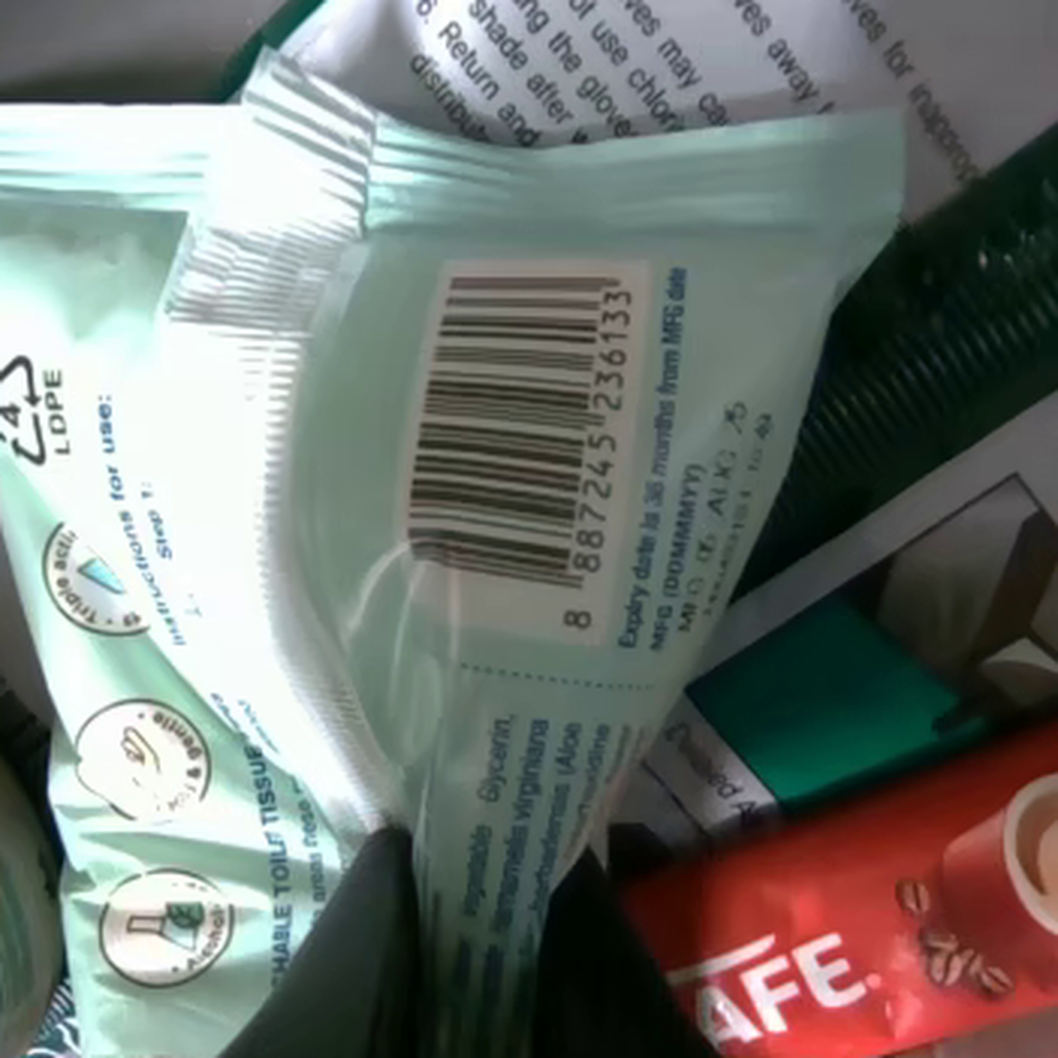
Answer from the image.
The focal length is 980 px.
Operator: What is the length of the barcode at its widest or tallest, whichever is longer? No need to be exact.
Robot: 29 mm
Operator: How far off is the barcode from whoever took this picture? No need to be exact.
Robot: 90 mm
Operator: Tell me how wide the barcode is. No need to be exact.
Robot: 20 mm
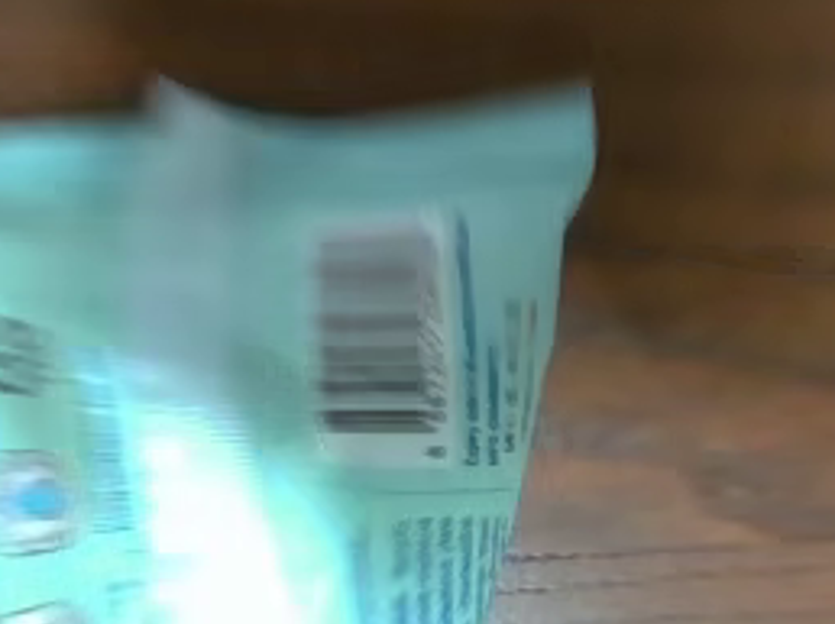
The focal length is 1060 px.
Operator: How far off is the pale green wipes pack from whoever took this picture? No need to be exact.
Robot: 121 mm
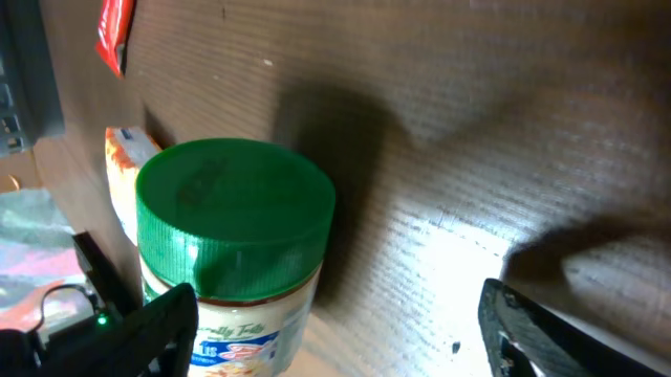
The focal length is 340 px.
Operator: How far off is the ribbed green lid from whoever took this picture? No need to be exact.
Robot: 107 mm
